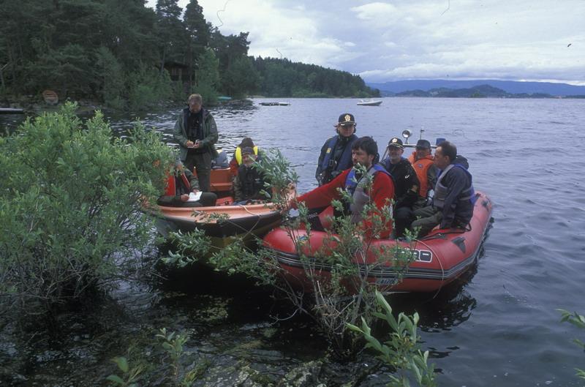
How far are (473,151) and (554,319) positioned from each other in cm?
1663

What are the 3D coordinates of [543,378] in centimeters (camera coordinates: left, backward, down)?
(-245, -434, 181)

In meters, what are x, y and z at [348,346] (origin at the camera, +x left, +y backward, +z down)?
(-0.55, -4.36, 1.50)

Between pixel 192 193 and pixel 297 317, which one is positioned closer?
pixel 297 317

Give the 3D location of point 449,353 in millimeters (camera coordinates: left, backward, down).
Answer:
(-1674, -4746, 1709)

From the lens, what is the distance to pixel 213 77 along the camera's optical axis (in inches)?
2440

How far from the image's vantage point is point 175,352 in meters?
2.77

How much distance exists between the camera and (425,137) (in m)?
27.3

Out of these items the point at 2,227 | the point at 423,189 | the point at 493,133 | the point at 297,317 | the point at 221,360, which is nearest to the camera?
the point at 2,227

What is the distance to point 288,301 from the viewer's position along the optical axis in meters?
5.60

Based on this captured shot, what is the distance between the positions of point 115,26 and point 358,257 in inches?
2050

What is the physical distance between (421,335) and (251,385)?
7.45 ft

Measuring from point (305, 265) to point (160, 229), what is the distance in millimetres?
2885

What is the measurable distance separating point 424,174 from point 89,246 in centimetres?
583

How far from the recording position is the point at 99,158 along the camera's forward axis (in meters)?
4.32

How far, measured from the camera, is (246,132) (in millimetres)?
29984

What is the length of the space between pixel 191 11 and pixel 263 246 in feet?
211

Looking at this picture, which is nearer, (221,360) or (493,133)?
(221,360)

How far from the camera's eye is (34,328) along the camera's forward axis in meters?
4.54

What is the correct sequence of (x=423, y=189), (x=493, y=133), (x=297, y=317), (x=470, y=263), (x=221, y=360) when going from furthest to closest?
1. (x=493, y=133)
2. (x=423, y=189)
3. (x=470, y=263)
4. (x=297, y=317)
5. (x=221, y=360)

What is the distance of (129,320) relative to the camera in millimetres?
4906

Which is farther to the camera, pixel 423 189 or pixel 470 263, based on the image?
pixel 423 189

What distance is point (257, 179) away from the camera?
267 inches
